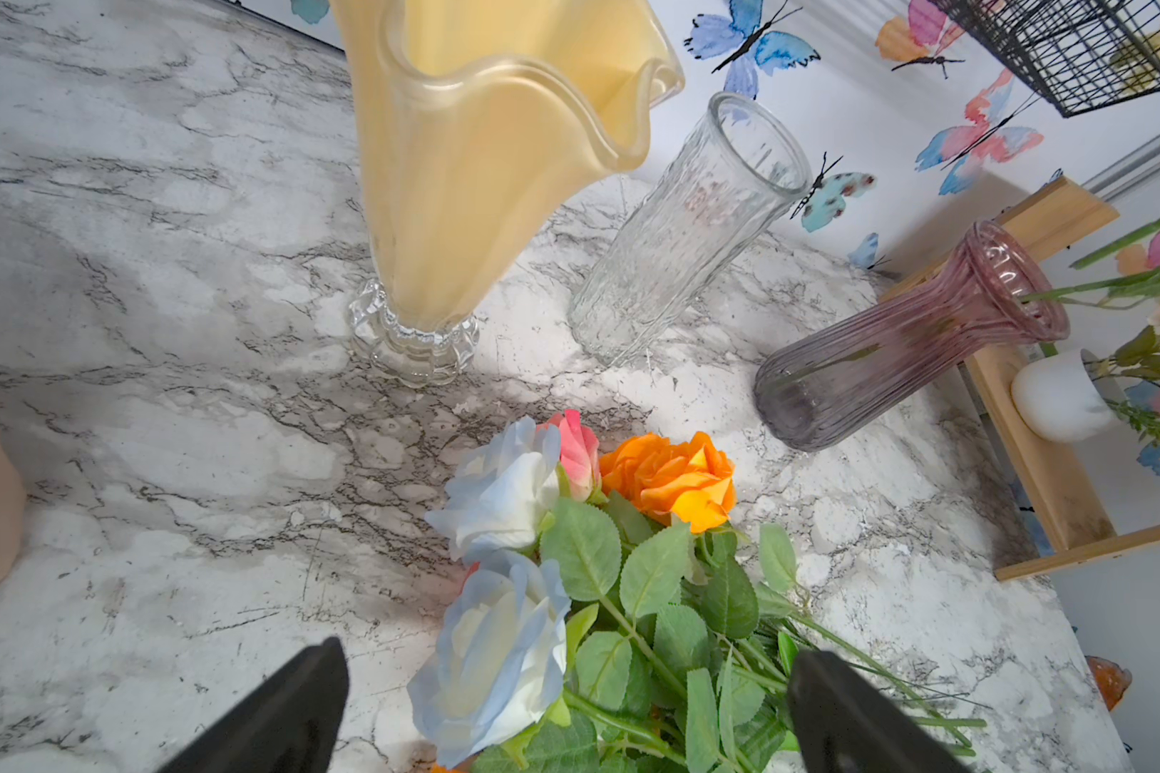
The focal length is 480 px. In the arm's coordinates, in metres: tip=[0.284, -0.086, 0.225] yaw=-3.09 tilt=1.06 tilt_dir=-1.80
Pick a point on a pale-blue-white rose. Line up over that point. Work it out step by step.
Pale-blue-white rose: pixel (485, 686)
Going straight down, the gripper lands at: (438, 683)
Gap right in the picture ≈ 0.014 m
Gap up in the picture ≈ -0.002 m
Picture right, in the arm's axes = (cos(yaw), sin(yaw)) = (cos(-3.09), sin(-3.09)) = (-0.999, -0.052)
Picture up, in the arm's axes = (-sin(yaw), cos(yaw)) = (0.052, -0.999)
Move = gap right × picture right + gap up × picture up = 0.014 × (-0.999, -0.052) + (-0.002) × (0.052, -0.999) = (-0.014, 0.001) m
Target = tip + move = (0.284, -0.086) + (-0.014, 0.001) = (0.270, -0.085) m
Distance to move = √((-0.014)² + 0.001²) = 0.014 m
Lined up before the move (within 0.02 m)? 0.014 < 0.02, so yes
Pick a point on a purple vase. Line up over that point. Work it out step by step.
Purple vase: pixel (833, 380)
Going straight down, the gripper lands at: (438, 683)
Gap right in the picture ≈ 0.313 m
Gap up in the picture ≈ 0.215 m
Picture right, in the arm's axes = (cos(yaw), sin(yaw)) = (cos(-3.09), sin(-3.09)) = (-0.999, -0.052)
Picture up, in the arm's axes = (-sin(yaw), cos(yaw)) = (0.052, -0.999)
Move = gap right × picture right + gap up × picture up = 0.313 × (-0.999, -0.052) + 0.215 × (0.052, -0.999) = (-0.302, -0.231) m
Target = tip + move = (0.284, -0.086) + (-0.302, -0.231) = (-0.018, -0.317) m
Distance to move = √((-0.302)² + (-0.231)²) = 0.380 m
Lined up before the move (within 0.02 m)? 0.380 ≥ 0.02, so no
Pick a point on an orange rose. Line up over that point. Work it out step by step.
Orange rose: pixel (671, 478)
Going straight down, the gripper lands at: (438, 683)
Gap right in the picture ≈ 0.127 m
Gap up in the picture ≈ 0.102 m
Picture right, in the arm's axes = (cos(yaw), sin(yaw)) = (cos(-3.09), sin(-3.09)) = (-0.999, -0.052)
Picture up, in the arm's axes = (-sin(yaw), cos(yaw)) = (0.052, -0.999)
Move = gap right × picture right + gap up × picture up = 0.127 × (-0.999, -0.052) + 0.102 × (0.052, -0.999) = (-0.122, -0.109) m
Target = tip + move = (0.284, -0.086) + (-0.122, -0.109) = (0.162, -0.195) m
Distance to move = √((-0.122)² + (-0.109)²) = 0.164 m
Lined up before the move (within 0.02 m)? 0.164 ≥ 0.02, so no
